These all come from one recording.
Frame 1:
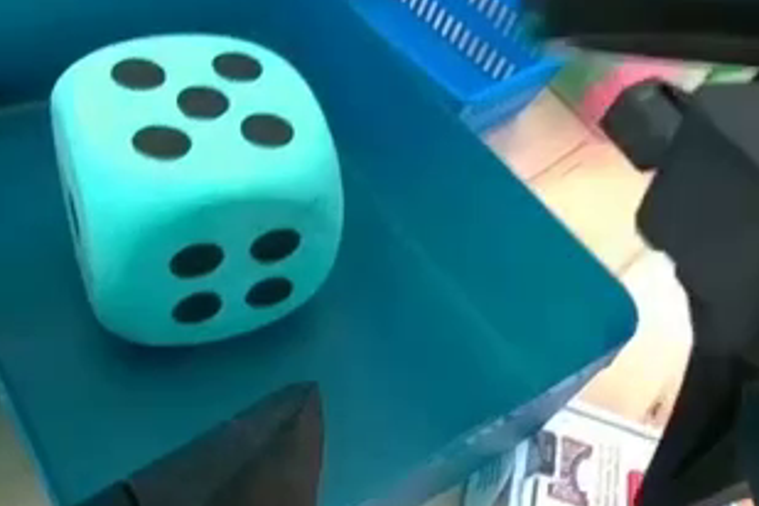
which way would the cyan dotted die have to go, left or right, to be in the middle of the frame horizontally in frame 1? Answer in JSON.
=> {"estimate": "right"}
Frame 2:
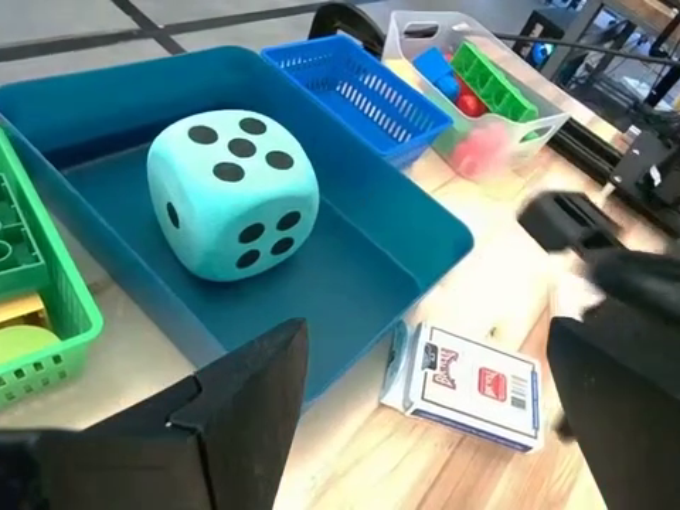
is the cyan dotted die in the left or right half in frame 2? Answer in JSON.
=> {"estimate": "left"}
